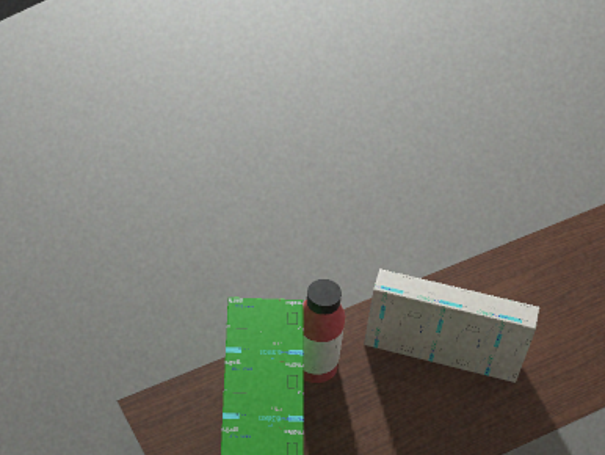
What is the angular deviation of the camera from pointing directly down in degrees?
Approximately 41 degrees
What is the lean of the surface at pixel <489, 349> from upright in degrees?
Approximately 0 degrees
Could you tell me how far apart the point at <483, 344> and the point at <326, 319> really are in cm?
Approximately 15.5 cm
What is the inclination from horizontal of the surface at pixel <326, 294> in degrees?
Approximately 0 degrees
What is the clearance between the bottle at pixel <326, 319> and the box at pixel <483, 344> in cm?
Approximately 3.1 cm
